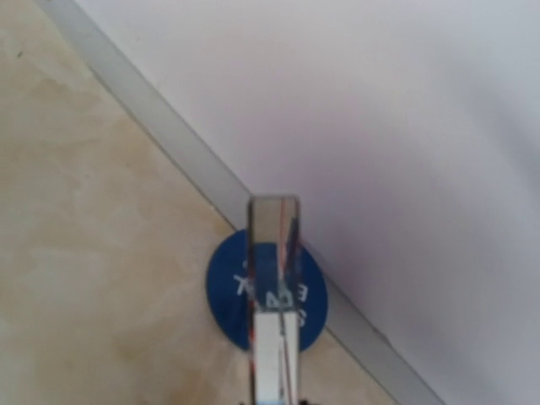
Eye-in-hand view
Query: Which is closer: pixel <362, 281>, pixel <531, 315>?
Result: pixel <531, 315>
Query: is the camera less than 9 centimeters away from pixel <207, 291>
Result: no
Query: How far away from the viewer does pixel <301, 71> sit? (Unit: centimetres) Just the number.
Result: 14.0
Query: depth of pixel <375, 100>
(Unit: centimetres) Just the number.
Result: 13.2
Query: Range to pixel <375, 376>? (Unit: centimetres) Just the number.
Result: 15.7
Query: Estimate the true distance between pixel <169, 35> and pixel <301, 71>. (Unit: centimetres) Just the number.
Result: 5.9
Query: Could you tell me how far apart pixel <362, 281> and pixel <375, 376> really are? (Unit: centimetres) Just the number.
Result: 3.8
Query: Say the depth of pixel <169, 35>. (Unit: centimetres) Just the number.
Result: 16.1
